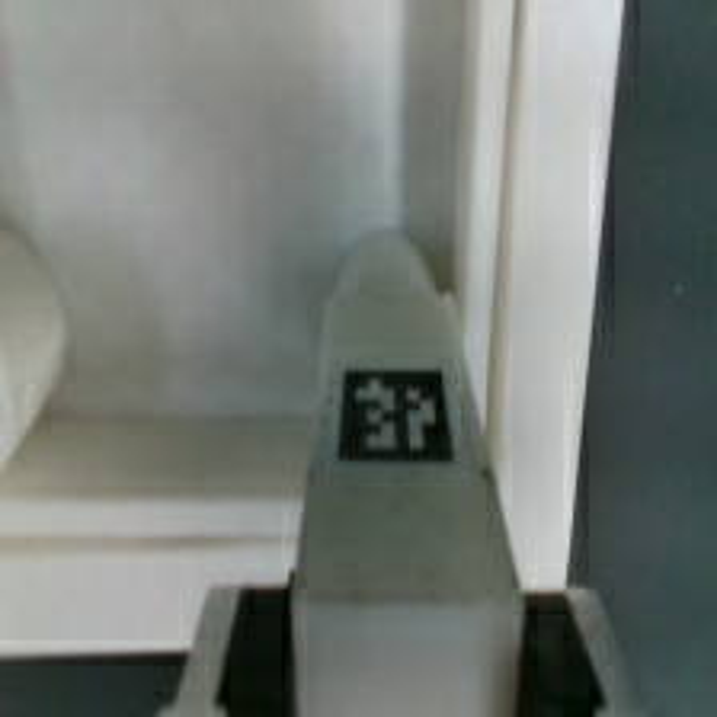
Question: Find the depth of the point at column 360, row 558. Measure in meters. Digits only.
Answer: 0.069

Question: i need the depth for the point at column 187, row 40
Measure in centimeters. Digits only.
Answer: 13.5

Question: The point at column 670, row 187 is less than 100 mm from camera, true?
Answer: no

